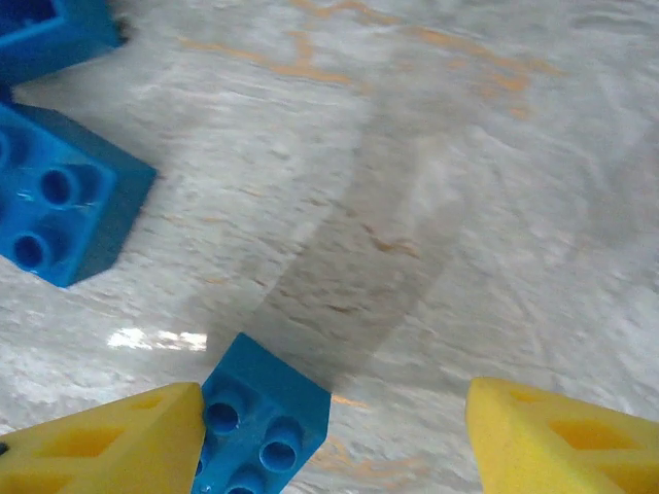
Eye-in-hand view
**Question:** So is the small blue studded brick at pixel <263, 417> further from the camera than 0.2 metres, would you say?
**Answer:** no

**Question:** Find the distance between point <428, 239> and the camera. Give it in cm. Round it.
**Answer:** 10 centimetres

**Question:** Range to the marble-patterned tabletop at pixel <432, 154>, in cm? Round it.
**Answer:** 10 centimetres

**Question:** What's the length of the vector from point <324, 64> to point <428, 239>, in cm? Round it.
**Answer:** 5 centimetres

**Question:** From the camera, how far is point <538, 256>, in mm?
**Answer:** 103 millimetres

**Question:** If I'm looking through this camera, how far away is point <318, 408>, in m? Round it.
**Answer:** 0.10 metres

